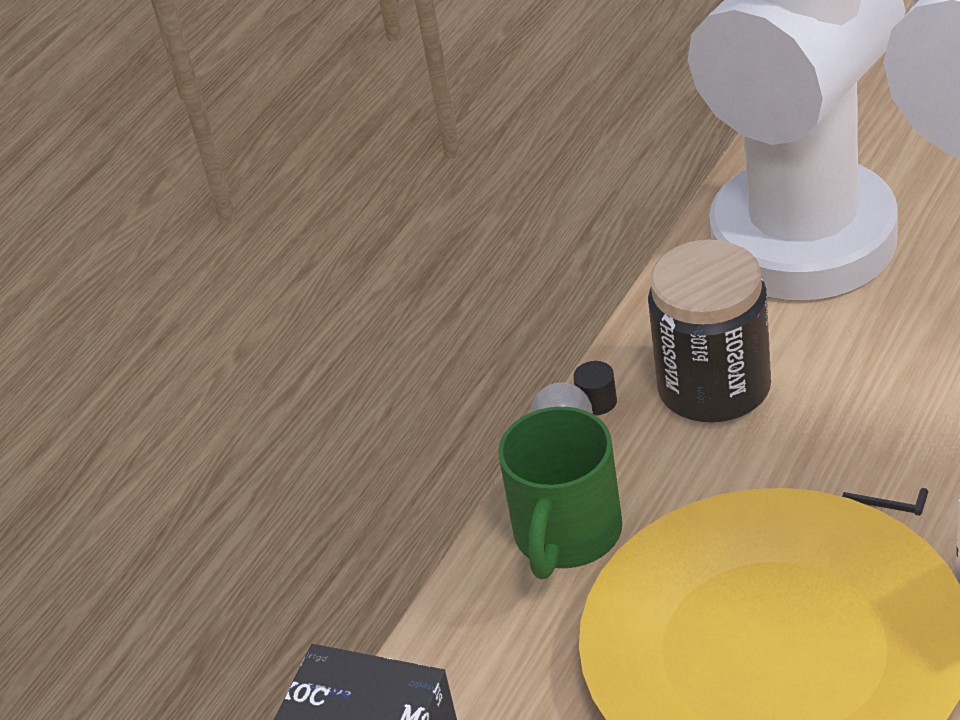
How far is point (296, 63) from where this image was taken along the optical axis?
342.0cm

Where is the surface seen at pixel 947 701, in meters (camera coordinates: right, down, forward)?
(0.270, 0.198, 1.121)

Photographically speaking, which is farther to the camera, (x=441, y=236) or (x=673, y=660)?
(x=441, y=236)

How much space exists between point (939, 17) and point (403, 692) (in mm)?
457

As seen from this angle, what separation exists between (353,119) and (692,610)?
2159mm

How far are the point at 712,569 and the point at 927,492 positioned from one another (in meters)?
0.15

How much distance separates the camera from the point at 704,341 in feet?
4.20

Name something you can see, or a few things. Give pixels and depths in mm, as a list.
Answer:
- mug (565, 509): 1222 mm
- hex key (892, 504): 1255 mm

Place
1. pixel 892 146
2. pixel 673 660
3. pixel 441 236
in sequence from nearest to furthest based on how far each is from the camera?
pixel 673 660 < pixel 892 146 < pixel 441 236

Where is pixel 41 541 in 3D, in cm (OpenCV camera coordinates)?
(-59.8, 24.7, 264.1)

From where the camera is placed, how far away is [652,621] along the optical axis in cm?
120.9

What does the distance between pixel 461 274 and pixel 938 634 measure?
1.82 metres

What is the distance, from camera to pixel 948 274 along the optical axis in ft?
4.64

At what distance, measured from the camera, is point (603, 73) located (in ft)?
10.72

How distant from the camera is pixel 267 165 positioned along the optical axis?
3.21 meters

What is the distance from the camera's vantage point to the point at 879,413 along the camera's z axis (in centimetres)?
132.2

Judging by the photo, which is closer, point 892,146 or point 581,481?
point 581,481

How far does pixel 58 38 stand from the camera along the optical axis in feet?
11.79
